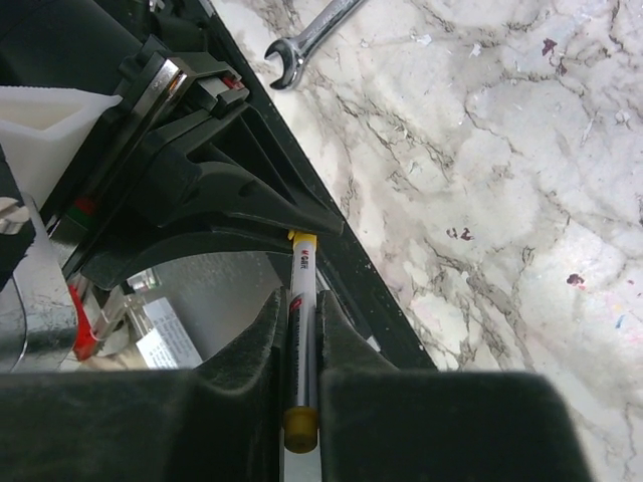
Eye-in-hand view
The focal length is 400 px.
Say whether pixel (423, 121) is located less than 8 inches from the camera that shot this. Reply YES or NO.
NO
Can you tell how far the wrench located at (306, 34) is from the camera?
around 14.0 inches
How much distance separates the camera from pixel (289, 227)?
around 7.1 inches
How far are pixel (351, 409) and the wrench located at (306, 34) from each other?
around 15.0 inches
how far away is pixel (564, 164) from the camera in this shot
around 9.9 inches
